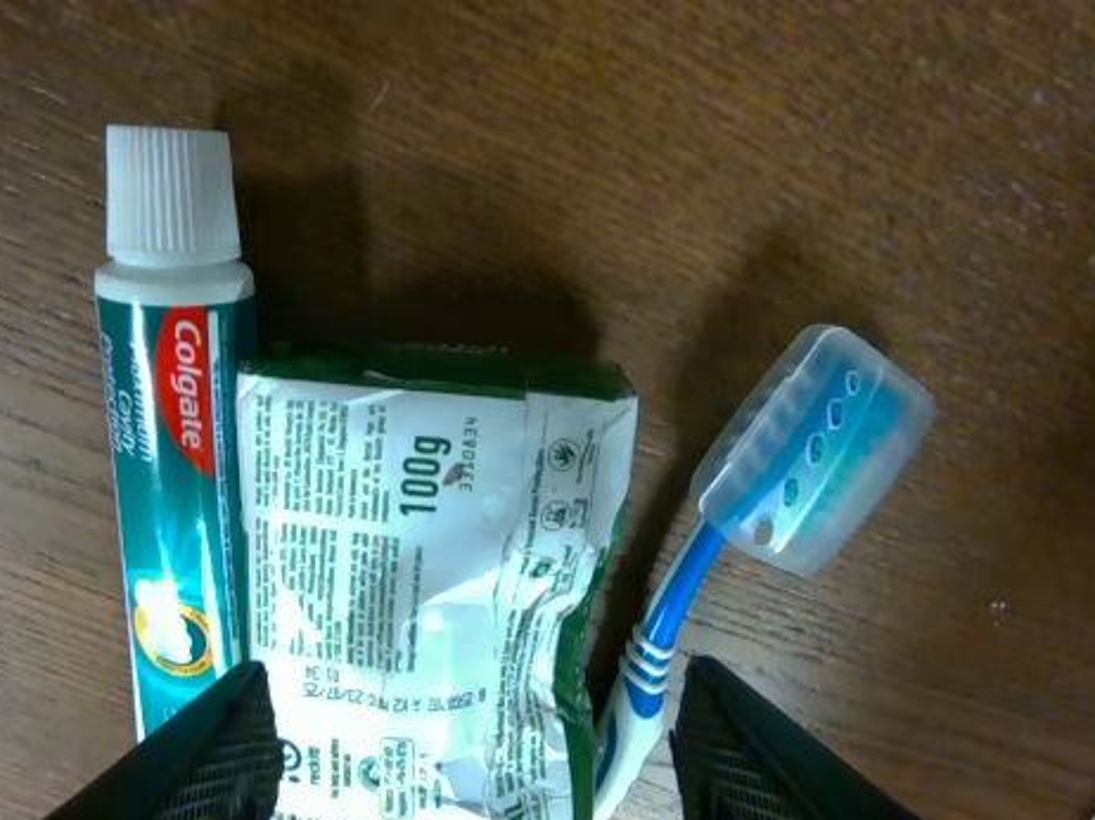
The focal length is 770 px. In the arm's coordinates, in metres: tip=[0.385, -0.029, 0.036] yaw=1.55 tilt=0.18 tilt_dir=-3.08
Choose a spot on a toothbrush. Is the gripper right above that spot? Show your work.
Toothbrush: at (821, 437)
Going straight down, the gripper lands at: (477, 639)
Gap right in the image ≈ 0.050 m
Gap up in the image ≈ 0.026 m
Image right, in the arm's axes = (cos(yaw), sin(yaw)) = (cos(1.55), sin(1.55)) = (0.021, 1.000)
Image up, in the arm's axes = (-sin(yaw), cos(yaw)) = (-1.000, 0.021)
Move = gap right × image right + gap up × image up = 0.050 × (0.021, 1.000) + 0.026 × (-1.000, 0.021) = (-0.025, 0.051) m
Goal = tip + move = (0.385, -0.029) + (-0.025, 0.051) = (0.360, 0.022) m
Distance to move = √((-0.025)² + 0.051²) = 0.057 m
Lined up (within 0.02 m)? 0.057 ≥ 0.02, so no
